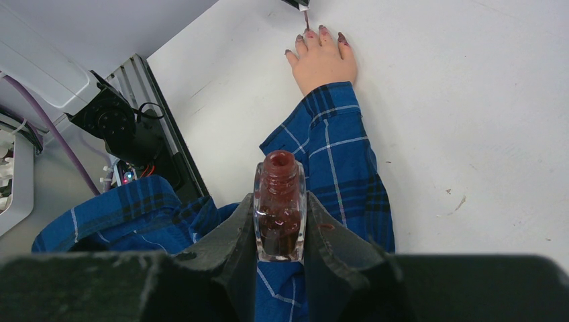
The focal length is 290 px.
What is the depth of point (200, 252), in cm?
7.3
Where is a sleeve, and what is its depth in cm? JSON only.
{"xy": [321, 133], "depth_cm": 32.4}
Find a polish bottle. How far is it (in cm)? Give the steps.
Pixel: (279, 194)
Edges: (280, 151), (280, 261)
Span in the image = 261 - 151 = 110 px
Real span ~ 4.7 cm
Depth = focal length * real span / span in the image = 290 * 4.7 / 110 = 12.4 cm
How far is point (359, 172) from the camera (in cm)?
29.9
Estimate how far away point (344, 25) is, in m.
0.451
